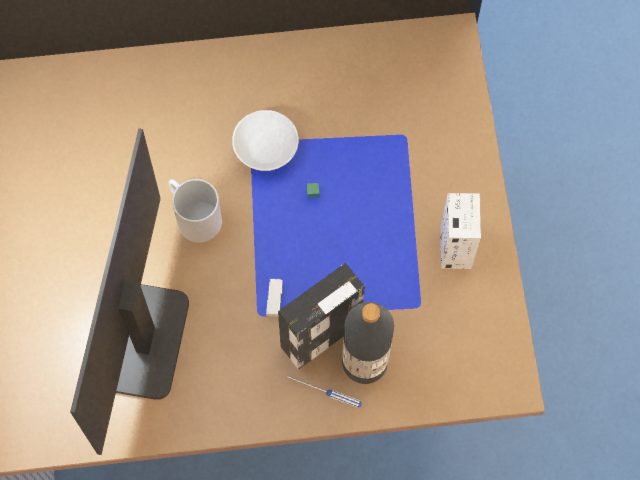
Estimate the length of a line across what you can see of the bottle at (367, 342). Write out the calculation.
Real span ≈ 8.5 cm
Edge pixels: (343, 341), (390, 344)
Apparent span = √((390 − 343)² + (344 − 341)²) = 47 px
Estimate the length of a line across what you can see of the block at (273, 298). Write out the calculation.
Real span ≈ 7.4 cm
Edge pixels: (272, 316), (276, 279)
Apparent span = √((276 − 272)² + (316 − 279)²) = 37 px
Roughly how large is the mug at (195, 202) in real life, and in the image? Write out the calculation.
Real span ≈ 12.5 cm
Edge pixels: (191, 179), (202, 241)
Apparent span = √((202 − 191)² + (241 − 179)²) = 63 px
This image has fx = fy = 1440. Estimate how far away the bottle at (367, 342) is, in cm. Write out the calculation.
Depth = focal length × real span ÷ apparent span = 1440 × 8.5 ÷ 47 = 260.4 cm
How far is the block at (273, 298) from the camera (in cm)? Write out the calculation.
Depth = focal length × real span ÷ apparent span = 1440 × 7.4 ÷ 37 = 288.0 cm
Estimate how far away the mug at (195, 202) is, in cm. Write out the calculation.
Depth = focal length × real span ÷ apparent span = 1440 × 12.5 ÷ 63 = 285.7 cm
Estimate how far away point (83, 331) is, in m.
2.787
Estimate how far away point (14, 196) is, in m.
2.887
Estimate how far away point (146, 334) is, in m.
2.696
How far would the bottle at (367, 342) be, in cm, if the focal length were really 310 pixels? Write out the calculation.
Depth = focal length × real span ÷ apparent span = 310 × 8.5 ÷ 47 = 56.1 cm
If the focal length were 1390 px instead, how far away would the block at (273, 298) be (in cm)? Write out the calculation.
Depth = focal length × real span ÷ apparent span = 1390 × 7.4 ÷ 37 = 278.0 cm
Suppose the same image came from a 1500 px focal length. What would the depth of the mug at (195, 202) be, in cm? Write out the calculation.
Depth = focal length × real span ÷ apparent span = 1500 × 12.5 ÷ 63 = 297.6 cm
